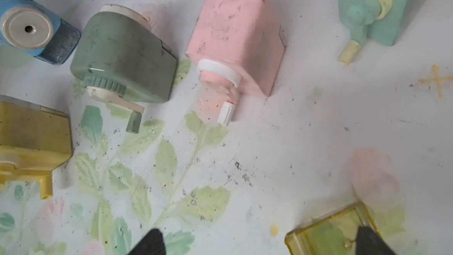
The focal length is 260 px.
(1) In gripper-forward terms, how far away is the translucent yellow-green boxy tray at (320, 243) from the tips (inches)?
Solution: 2.5 inches
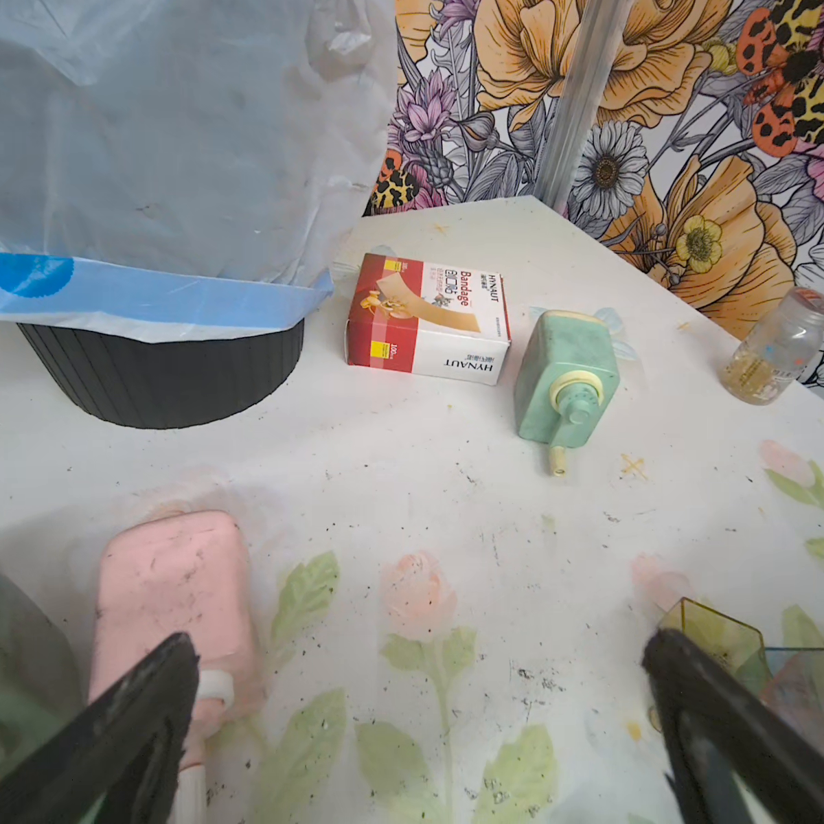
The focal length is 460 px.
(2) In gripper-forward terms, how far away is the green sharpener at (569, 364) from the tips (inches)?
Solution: 8.9 inches
